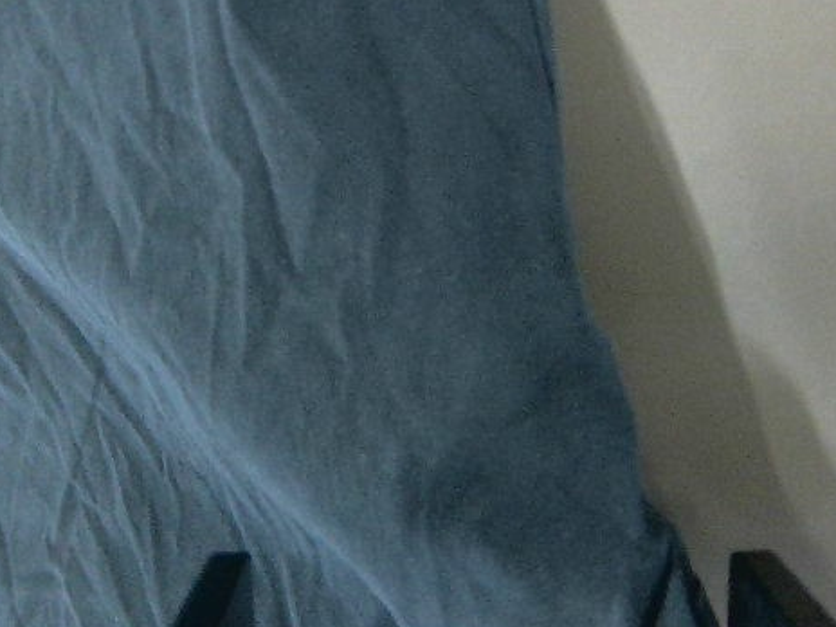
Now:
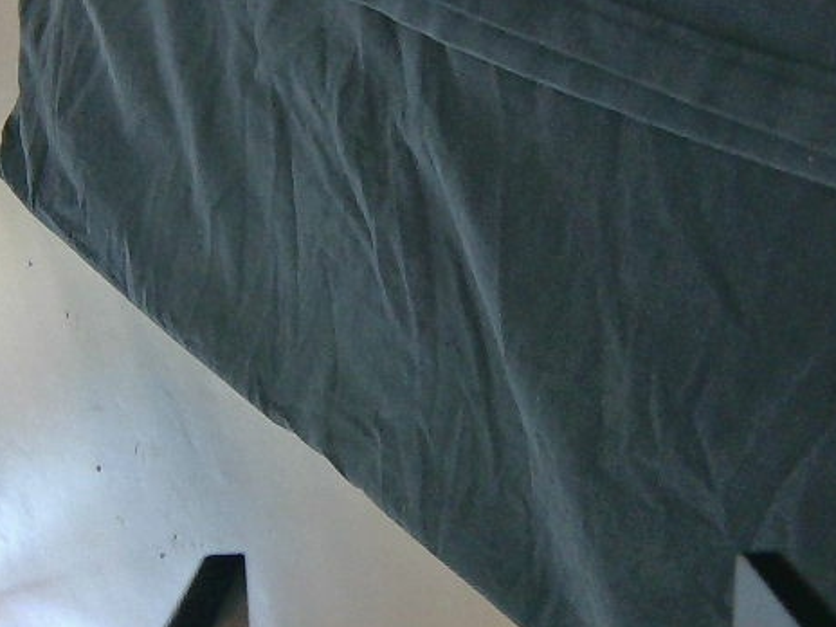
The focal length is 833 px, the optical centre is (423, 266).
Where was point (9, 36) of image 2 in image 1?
out of view
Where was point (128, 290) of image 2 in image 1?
out of view
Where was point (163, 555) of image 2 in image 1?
out of view
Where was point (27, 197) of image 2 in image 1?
out of view
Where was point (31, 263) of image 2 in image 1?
out of view
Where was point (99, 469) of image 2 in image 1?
out of view
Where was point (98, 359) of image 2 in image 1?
out of view
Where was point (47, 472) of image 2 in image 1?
out of view
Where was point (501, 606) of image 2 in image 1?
out of view
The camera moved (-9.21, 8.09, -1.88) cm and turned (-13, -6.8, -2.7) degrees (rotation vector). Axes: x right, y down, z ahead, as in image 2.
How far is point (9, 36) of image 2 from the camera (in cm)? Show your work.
Match in image 1: out of view, so can't triangulate
Depth by eye ≈ 52.6 cm
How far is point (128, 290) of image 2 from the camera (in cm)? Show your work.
Match in image 1: out of view, so can't triangulate
Depth by eye ≈ 47.8 cm
